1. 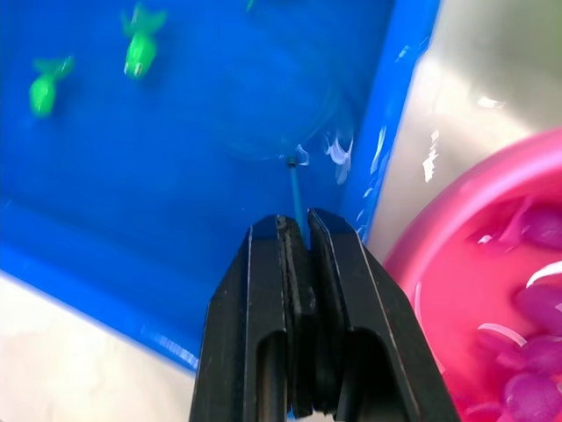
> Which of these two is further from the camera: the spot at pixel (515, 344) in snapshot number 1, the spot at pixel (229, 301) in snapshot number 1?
the spot at pixel (515, 344) in snapshot number 1
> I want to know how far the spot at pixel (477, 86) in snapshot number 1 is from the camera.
16 cm
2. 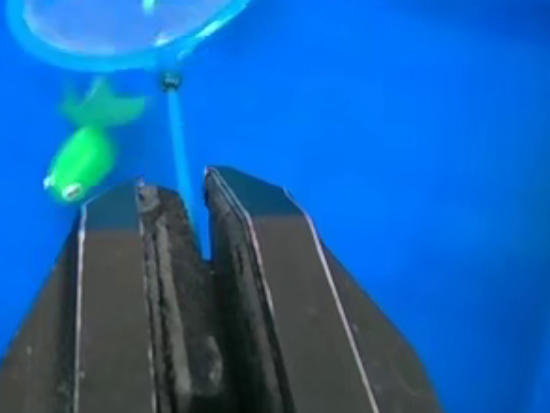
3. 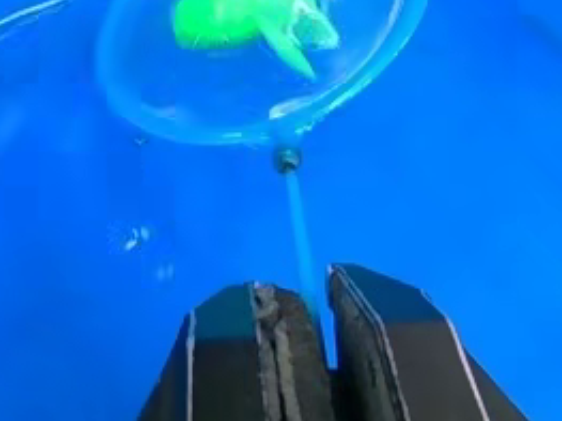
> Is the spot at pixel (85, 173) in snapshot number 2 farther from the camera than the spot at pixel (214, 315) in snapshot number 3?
yes
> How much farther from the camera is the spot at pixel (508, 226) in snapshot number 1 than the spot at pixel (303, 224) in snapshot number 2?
6 cm
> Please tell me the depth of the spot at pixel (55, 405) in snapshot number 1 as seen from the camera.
22 cm
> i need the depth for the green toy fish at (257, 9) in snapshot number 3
18 cm
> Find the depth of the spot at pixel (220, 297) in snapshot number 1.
6 cm
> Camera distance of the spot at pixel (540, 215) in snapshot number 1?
13 cm
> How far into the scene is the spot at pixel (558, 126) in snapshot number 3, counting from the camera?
22 cm
